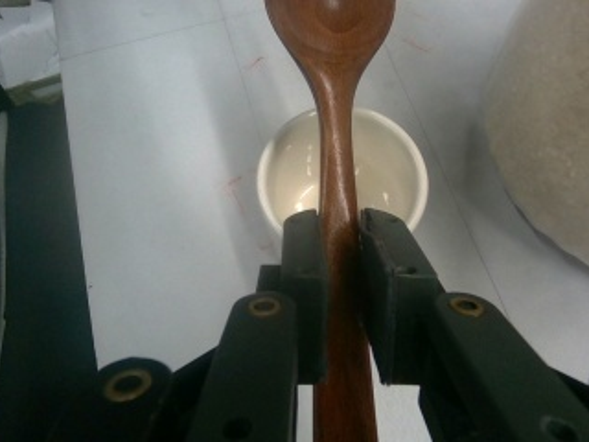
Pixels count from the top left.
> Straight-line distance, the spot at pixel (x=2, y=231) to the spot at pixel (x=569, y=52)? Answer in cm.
34 cm
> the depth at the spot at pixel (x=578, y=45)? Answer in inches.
5 in
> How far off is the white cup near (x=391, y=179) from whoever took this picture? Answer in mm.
162 mm
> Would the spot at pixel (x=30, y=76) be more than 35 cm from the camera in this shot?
yep
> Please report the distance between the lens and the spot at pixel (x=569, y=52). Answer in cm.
13 cm
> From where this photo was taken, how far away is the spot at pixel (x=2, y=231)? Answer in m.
0.29 m
